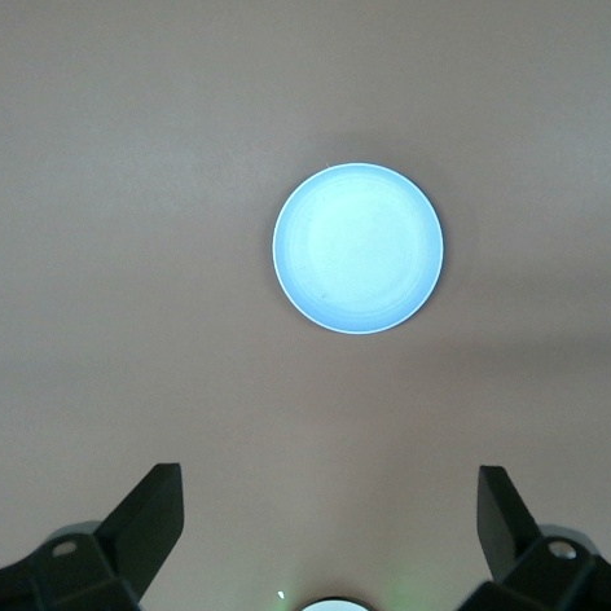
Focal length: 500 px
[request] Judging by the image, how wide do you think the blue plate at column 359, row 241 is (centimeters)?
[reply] approx. 20.0 centimeters
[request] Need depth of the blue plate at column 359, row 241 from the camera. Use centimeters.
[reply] approx. 60.6 centimeters
